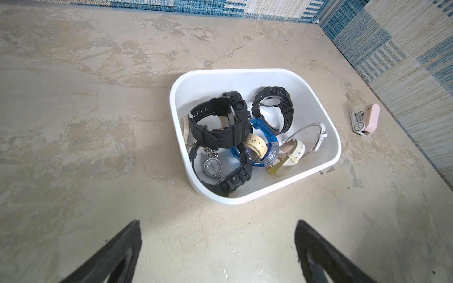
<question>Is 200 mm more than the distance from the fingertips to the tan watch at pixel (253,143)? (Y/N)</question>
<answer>Y</answer>
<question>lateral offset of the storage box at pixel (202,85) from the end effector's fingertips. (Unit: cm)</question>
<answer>2.4 cm left</answer>
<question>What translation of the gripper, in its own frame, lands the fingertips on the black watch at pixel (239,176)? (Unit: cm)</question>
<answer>2.4 cm right, 3.0 cm down, 7.9 cm forward</answer>
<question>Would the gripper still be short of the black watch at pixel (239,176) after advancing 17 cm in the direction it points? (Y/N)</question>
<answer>N</answer>
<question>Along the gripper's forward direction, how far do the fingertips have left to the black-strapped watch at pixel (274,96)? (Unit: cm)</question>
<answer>roughly 20.9 cm</answer>
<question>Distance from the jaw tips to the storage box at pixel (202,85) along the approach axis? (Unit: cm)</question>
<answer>roughly 17.4 cm</answer>
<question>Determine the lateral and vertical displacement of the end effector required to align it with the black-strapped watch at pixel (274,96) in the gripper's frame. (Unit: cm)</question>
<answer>9.5 cm right, 2.4 cm up</answer>
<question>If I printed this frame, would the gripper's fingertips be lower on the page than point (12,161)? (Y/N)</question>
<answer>Y</answer>
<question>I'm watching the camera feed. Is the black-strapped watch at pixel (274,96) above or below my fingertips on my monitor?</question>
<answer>above</answer>
